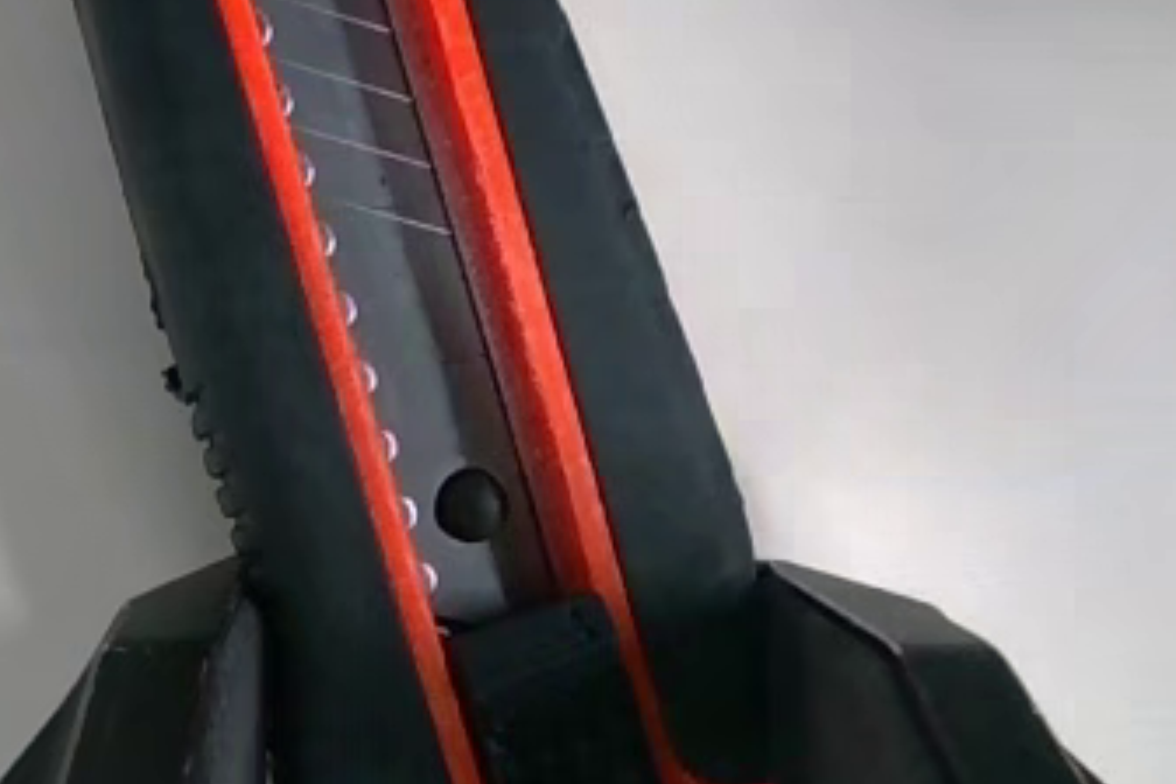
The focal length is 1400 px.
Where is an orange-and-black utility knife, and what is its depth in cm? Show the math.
Location: (439, 376)
Endpoints: (235, 539), (716, 428)
Apparent span = sqrt((716 - 235)^2 + (539 - 428)^2) = 494 px
Actual span ≈ 3.4 cm
Distance = focal length * actual span / apparent span = 1400 * 3.4 / 494 = 9.6 cm
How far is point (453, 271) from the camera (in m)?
0.094
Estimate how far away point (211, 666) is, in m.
0.078
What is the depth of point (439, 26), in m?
0.093
